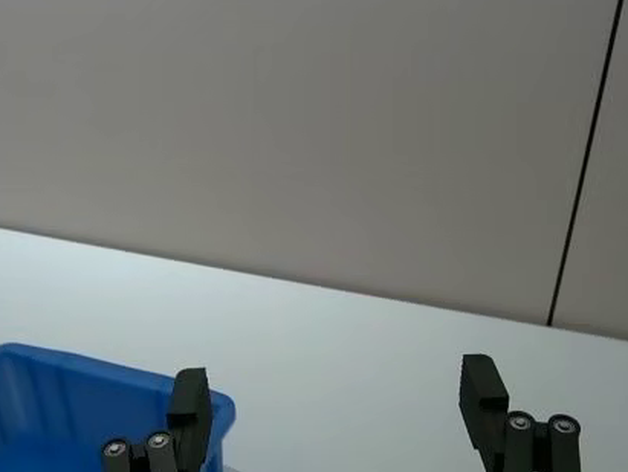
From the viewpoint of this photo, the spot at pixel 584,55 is 45.4 cm away.
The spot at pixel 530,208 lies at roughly 51.7 cm from the camera.
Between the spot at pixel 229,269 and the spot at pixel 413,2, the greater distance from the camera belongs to the spot at pixel 229,269.
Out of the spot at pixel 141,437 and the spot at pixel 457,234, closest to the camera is the spot at pixel 141,437.
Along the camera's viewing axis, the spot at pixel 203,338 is 53.7 cm out.
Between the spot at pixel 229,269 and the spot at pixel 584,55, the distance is 39.2 cm.
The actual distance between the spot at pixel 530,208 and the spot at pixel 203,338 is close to 30.8 cm.
